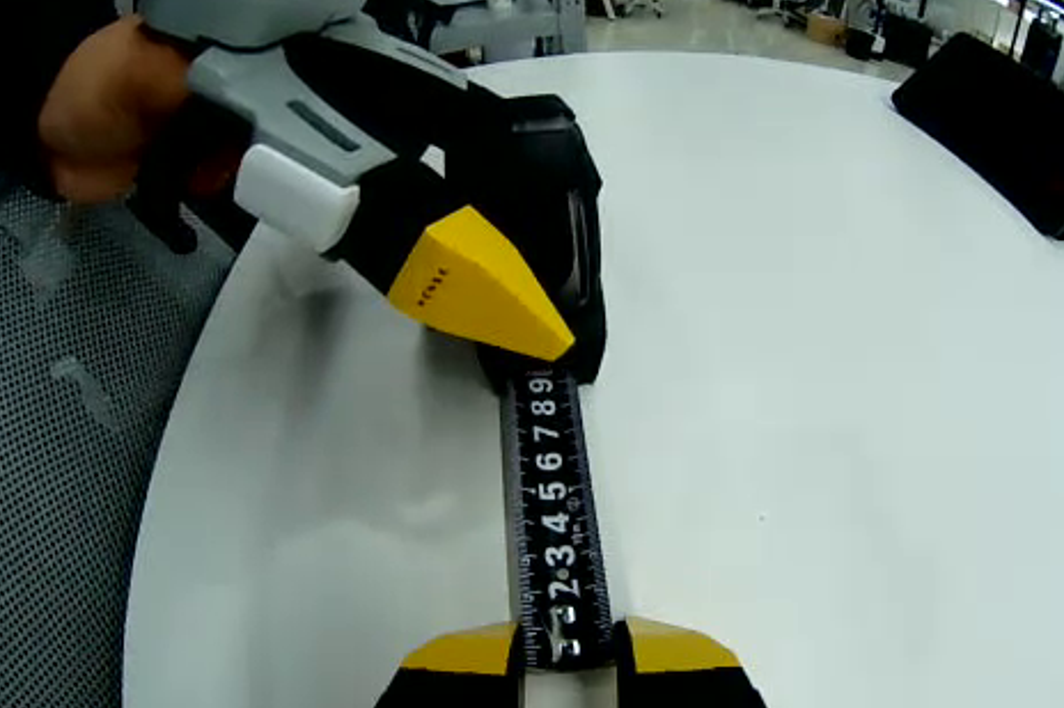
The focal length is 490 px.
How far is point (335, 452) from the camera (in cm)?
16.3
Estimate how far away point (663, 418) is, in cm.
16.2
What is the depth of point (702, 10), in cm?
329.6
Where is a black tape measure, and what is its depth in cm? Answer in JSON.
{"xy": [565, 612], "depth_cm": 11.5}
